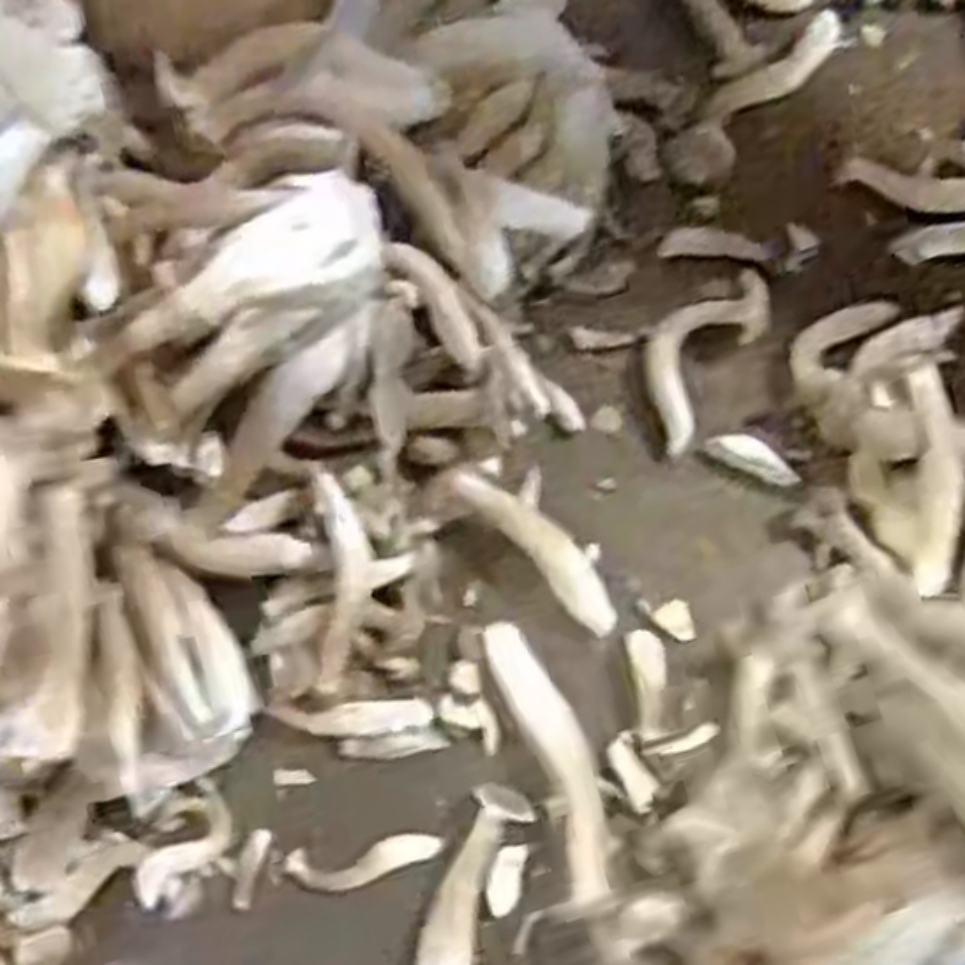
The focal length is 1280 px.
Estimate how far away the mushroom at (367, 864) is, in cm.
49.5
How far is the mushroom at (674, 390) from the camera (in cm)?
53.5
